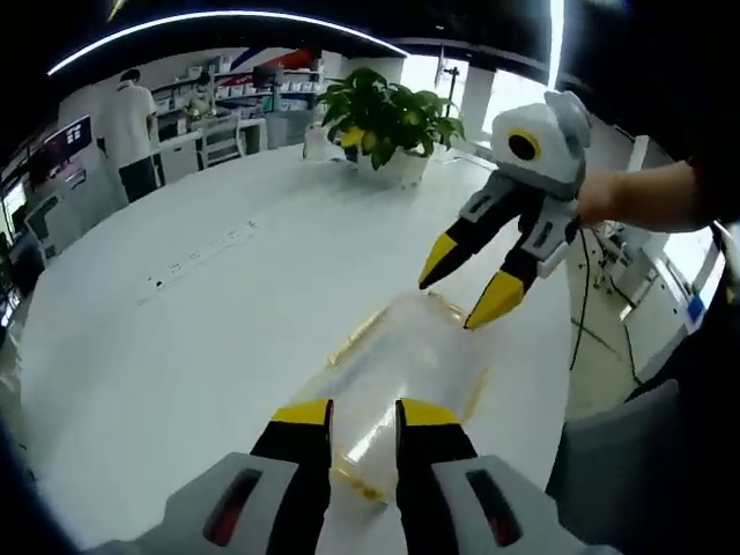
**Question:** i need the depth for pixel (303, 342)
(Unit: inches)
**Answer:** 10.2 in.

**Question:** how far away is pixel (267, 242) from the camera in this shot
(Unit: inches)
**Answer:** 15.3 in.

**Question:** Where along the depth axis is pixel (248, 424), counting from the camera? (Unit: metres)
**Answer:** 0.184 m.

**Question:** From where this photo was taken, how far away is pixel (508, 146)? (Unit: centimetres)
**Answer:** 14.1 cm.

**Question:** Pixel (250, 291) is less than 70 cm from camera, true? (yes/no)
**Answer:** Yes.

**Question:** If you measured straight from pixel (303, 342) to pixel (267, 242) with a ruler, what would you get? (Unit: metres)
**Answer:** 0.213 m.

